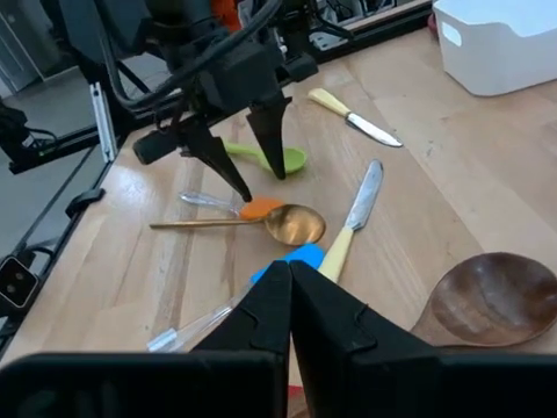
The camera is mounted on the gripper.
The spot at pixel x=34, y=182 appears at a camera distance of 3.060 metres.
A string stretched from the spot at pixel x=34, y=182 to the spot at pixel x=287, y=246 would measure 3.458 metres.
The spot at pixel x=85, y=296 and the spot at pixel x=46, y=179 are 3.206 metres apart.
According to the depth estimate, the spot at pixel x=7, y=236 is 2.408 metres from the camera.
